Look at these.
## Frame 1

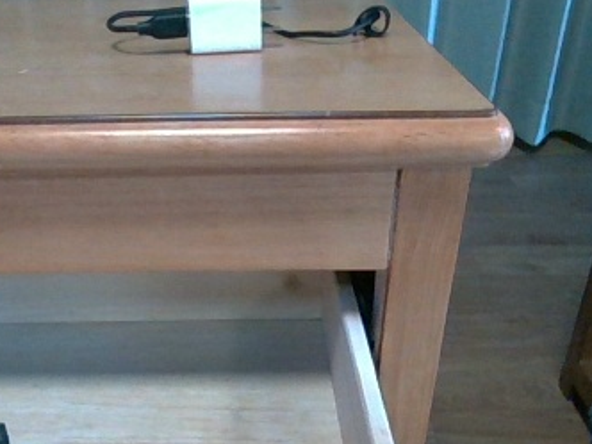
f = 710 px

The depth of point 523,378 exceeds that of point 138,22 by 444 millimetres.
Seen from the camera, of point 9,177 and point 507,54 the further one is point 507,54.
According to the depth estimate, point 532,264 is 1250 millimetres from the camera.
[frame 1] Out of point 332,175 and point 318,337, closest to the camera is point 332,175.
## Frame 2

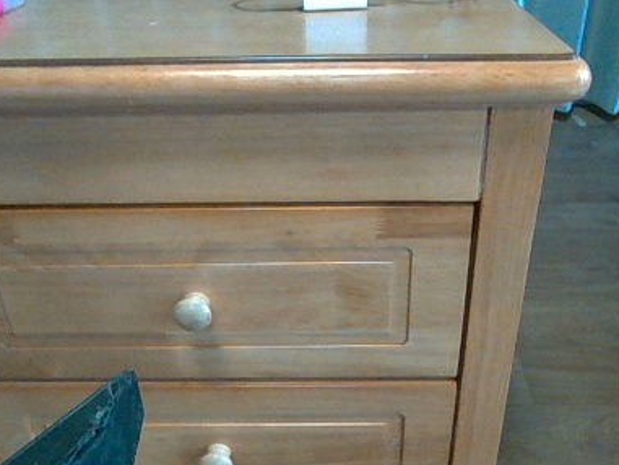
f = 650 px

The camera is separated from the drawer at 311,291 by 435 millimetres.
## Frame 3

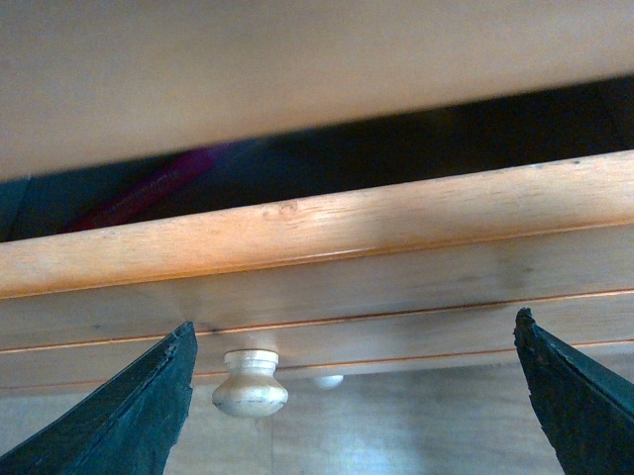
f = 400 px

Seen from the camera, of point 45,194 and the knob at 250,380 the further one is point 45,194.
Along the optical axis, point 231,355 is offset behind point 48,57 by 64 millimetres.
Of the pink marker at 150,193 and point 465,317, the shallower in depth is point 465,317.
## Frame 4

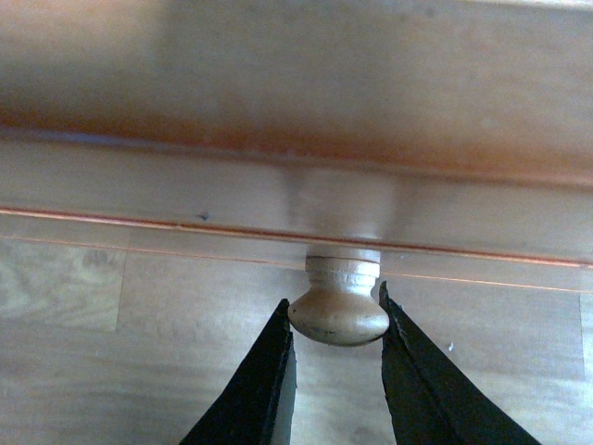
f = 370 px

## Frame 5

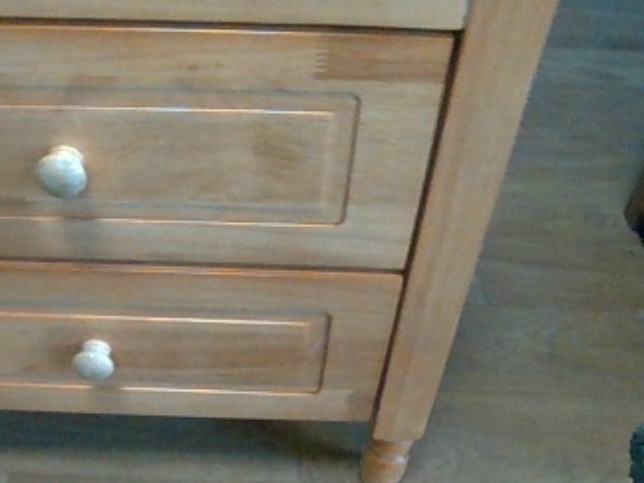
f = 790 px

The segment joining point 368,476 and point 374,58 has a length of 369 millimetres.
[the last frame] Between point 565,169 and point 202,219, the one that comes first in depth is point 202,219.
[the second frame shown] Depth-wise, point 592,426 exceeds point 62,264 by 312 millimetres.
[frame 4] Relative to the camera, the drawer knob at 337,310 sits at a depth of 82 millimetres.
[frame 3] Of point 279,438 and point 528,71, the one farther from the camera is point 279,438.
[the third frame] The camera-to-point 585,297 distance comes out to 96 millimetres.
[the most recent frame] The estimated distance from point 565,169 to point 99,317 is 686 millimetres.
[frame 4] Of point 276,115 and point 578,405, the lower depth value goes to point 276,115.
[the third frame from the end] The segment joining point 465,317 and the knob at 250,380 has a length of 61 millimetres.
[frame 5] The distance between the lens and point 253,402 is 536 millimetres.
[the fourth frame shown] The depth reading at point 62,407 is 378 millimetres.
